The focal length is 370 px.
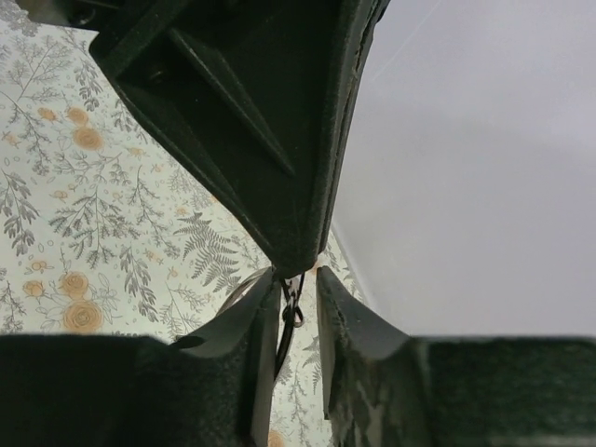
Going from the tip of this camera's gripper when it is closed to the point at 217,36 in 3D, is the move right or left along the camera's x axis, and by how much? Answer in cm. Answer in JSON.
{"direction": "left", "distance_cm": 2.1}

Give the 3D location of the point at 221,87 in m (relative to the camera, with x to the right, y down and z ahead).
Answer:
(-0.021, -0.037, 0.095)

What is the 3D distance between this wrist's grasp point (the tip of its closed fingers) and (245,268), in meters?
0.455

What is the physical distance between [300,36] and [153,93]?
0.144 ft

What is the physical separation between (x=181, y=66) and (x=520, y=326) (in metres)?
0.677

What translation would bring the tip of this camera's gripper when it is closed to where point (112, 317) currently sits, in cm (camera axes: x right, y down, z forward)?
(-21.9, 8.6, 27.2)

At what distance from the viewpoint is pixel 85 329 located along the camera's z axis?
397 millimetres

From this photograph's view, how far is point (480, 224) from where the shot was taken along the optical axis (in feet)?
2.098

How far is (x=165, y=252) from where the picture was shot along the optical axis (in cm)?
50.8

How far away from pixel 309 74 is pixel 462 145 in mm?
641

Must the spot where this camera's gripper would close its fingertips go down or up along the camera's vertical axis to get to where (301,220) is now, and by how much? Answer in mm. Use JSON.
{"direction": "up", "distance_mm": 21}

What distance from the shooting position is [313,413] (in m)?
0.543

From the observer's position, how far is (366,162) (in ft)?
2.594

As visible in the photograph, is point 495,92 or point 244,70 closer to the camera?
point 244,70

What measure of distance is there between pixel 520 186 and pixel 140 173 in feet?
1.989

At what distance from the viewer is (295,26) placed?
0.090 metres

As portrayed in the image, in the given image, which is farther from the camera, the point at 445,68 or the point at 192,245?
the point at 445,68

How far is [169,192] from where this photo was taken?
56.6 centimetres

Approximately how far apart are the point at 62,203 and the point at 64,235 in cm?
4.4

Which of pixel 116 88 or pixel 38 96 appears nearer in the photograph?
pixel 116 88

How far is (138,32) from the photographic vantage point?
0.285 feet

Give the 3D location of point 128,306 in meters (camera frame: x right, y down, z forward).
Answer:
(-0.209, 0.096, 0.439)

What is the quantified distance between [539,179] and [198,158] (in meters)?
0.628

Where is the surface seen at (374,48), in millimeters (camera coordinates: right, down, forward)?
(155, -378, 765)

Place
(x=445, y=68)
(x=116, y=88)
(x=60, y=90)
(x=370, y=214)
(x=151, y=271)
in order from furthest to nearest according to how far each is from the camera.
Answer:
(x=370, y=214)
(x=445, y=68)
(x=60, y=90)
(x=151, y=271)
(x=116, y=88)

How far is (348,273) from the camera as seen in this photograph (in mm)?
781

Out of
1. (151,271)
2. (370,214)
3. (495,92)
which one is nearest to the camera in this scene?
(151,271)
